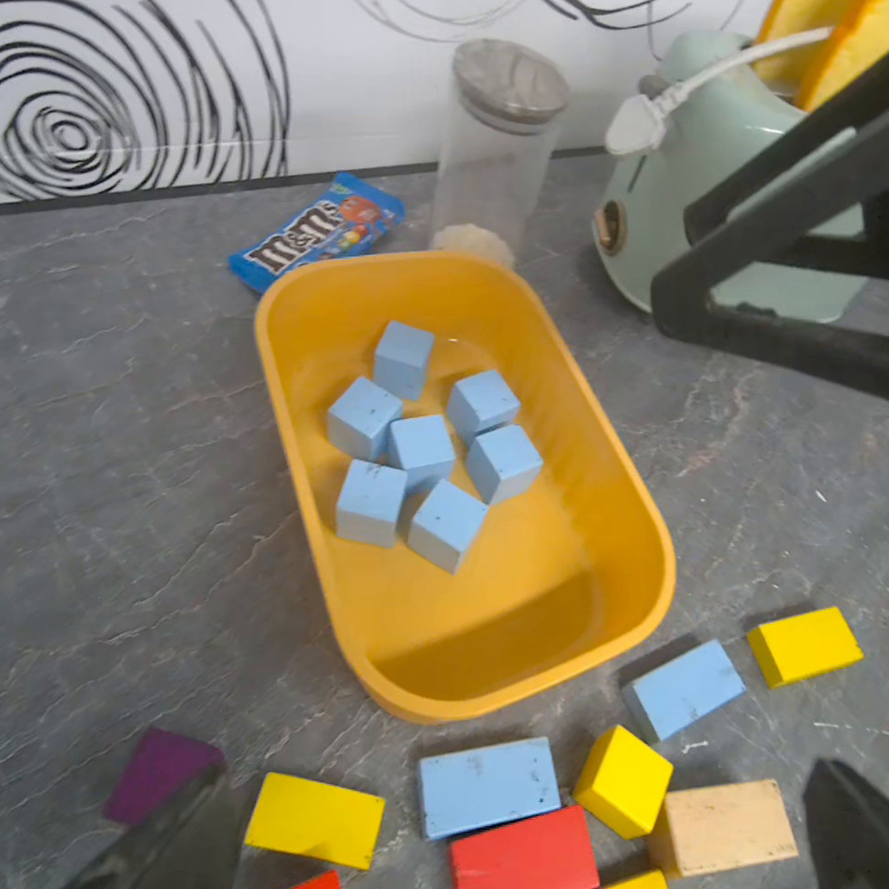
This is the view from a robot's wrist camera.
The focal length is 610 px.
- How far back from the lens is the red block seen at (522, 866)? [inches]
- I'd say 10.0 inches.
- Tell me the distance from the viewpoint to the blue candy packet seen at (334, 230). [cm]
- I'd estimate 44.4 centimetres.
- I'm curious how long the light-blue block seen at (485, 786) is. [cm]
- Probably 5.9 centimetres.
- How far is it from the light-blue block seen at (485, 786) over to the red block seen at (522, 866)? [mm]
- approx 32 millimetres
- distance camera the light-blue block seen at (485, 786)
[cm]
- Close to 26.8 centimetres.
